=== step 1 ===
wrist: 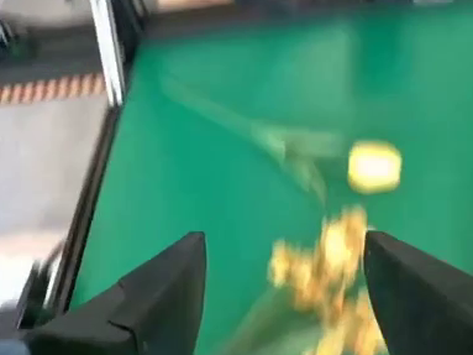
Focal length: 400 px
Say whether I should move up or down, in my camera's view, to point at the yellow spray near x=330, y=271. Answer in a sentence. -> The answer is down.
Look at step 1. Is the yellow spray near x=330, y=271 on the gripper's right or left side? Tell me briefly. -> Right, no doubt.
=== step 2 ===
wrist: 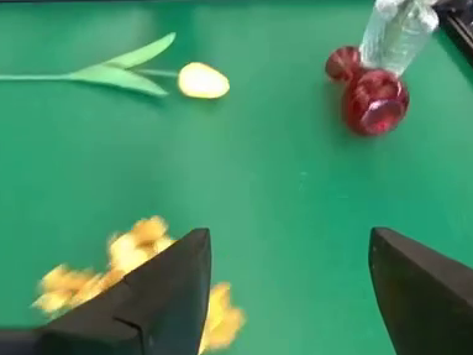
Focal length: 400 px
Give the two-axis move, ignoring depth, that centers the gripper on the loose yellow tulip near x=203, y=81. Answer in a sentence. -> Shift it 5.6 cm to the left and 0.8 cm up.
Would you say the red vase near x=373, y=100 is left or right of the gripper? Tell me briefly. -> Right, I think.
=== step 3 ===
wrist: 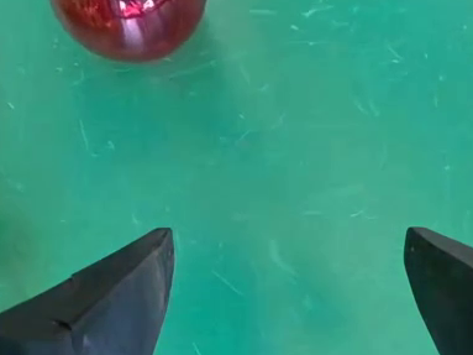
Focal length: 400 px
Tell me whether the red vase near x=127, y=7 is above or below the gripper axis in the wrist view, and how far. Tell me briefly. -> Around 6.5 cm up, I think.
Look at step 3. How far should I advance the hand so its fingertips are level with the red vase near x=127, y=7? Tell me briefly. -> 6.2 cm more.
